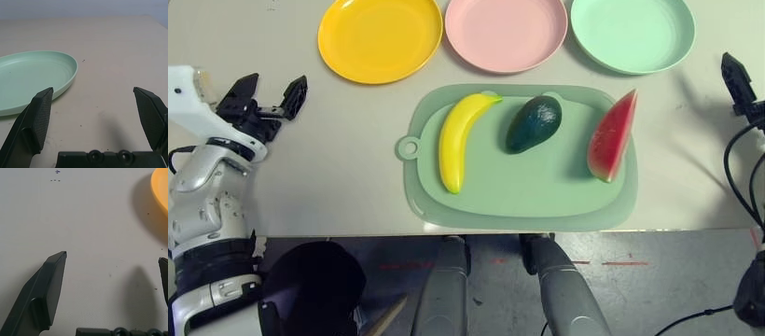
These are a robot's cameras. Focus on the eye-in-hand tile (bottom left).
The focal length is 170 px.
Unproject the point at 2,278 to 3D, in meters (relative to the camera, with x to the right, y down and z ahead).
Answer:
(-0.072, 0.023, 0.154)

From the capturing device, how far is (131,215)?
191 millimetres

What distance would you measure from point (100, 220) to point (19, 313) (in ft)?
0.463

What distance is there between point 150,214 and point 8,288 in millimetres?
168

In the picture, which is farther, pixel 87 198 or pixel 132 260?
pixel 87 198

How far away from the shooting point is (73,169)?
0.259 metres

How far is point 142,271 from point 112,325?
0.182 feet

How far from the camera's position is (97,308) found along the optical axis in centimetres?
13.2

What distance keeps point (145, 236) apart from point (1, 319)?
0.150 metres

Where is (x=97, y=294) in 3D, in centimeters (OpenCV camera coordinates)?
(1.2, 3.5, 13.9)

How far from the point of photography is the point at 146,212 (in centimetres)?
19.3

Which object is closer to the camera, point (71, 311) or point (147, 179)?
point (71, 311)

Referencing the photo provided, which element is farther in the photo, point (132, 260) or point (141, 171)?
point (141, 171)

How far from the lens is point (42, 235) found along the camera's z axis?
0.596ft

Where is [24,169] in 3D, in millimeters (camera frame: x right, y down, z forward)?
(-93, -130, 268)

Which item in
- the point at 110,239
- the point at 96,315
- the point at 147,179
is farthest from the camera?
the point at 147,179

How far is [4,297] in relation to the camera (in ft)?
0.468

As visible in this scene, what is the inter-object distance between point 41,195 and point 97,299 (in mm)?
159

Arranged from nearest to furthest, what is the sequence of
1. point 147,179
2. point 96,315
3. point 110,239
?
1. point 96,315
2. point 110,239
3. point 147,179

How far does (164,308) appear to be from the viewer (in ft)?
0.416

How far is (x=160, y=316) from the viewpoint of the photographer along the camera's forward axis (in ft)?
0.405

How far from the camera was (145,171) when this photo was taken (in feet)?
0.807

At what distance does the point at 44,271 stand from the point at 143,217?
0.458 feet
